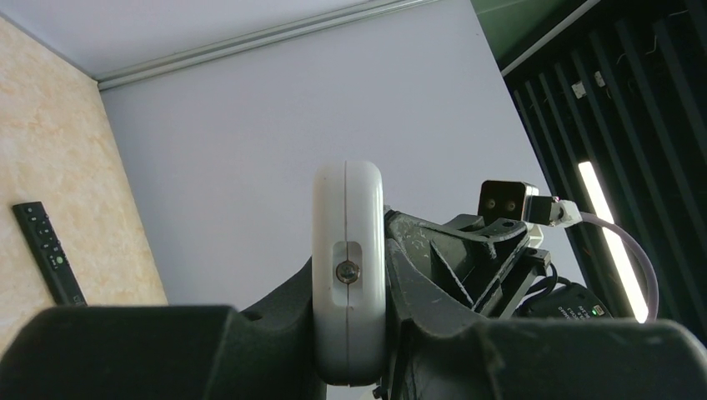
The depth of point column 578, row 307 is 10.9 inches.
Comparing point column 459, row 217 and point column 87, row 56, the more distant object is point column 87, row 56.
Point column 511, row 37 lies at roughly 91.9 inches from the camera.
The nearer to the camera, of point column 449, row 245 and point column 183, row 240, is point column 449, row 245.
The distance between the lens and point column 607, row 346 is 1.3 inches.
